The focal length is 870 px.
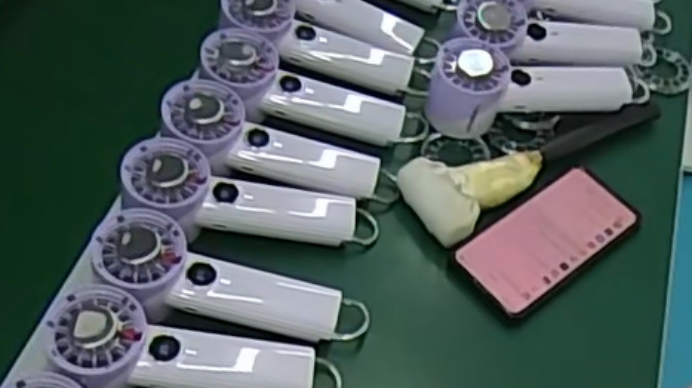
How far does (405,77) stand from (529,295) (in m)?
0.231

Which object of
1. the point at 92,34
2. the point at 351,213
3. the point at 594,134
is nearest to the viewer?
the point at 351,213

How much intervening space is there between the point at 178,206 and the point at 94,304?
0.093 meters

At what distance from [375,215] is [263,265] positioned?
0.111 metres

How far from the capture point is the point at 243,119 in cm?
69.0

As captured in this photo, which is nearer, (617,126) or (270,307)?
(270,307)

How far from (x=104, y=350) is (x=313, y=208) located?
191mm

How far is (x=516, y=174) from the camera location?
2.310 feet

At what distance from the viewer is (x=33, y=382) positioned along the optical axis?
53.5 centimetres

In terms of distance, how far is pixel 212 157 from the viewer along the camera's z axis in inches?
26.12

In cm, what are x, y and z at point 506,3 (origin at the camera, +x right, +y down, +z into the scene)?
(14.3, -17.1, 77.8)

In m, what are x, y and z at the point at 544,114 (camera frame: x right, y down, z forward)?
(0.174, -0.070, 0.761)

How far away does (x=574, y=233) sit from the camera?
27.27 inches

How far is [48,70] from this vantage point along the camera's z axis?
1388mm

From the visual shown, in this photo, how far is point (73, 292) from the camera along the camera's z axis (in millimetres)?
572

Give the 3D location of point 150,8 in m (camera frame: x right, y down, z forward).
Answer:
(-0.309, -0.294, 1.391)

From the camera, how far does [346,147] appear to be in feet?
2.384

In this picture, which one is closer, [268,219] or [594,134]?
[268,219]

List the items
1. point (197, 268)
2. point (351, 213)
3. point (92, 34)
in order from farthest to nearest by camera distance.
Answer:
point (92, 34)
point (351, 213)
point (197, 268)

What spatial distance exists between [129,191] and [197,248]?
6.3 centimetres

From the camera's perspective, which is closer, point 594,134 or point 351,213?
point 351,213

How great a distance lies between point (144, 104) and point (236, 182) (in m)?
0.859

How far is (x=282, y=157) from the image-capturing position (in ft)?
2.248
